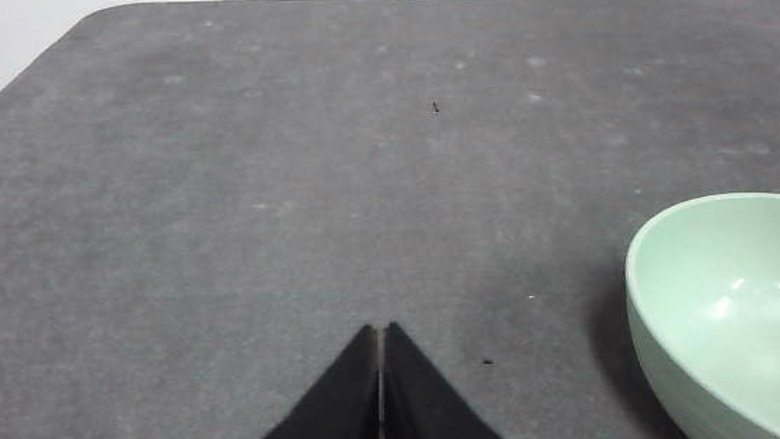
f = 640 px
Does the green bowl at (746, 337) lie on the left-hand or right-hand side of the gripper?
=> right
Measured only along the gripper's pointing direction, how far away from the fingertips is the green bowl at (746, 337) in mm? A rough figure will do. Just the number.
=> 131
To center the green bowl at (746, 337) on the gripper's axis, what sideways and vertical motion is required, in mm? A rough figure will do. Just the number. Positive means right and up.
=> [154, -85]
